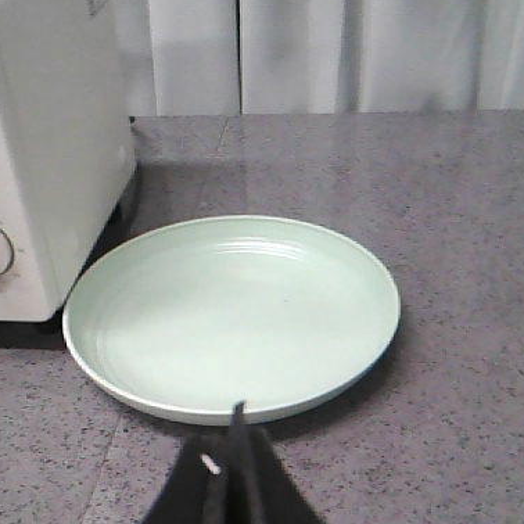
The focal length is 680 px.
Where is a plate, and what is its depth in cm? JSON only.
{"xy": [210, 313], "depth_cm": 43.0}
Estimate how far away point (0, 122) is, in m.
0.33
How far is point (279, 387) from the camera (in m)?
0.37
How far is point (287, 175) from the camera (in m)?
0.59
